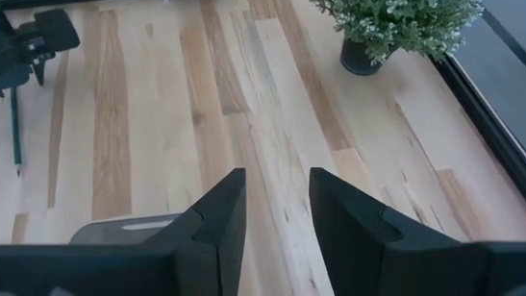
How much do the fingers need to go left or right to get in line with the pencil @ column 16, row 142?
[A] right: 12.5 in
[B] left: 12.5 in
B
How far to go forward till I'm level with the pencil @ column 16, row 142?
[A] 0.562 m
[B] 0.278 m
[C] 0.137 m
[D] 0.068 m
B
